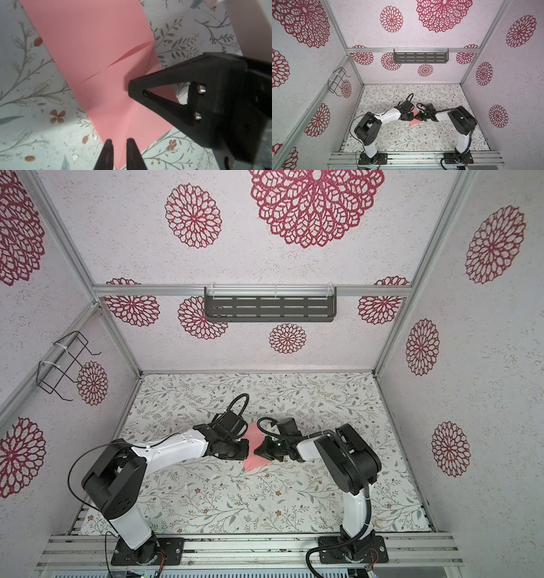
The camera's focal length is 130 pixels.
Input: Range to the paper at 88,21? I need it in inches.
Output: around 4.3 inches
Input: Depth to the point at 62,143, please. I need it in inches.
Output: around 4.7 inches
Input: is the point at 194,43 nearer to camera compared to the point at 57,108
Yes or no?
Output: no
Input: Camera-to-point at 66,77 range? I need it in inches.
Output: around 4.3 inches
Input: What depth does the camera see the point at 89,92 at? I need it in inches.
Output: around 4.8 inches
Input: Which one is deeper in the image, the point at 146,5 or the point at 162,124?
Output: the point at 162,124
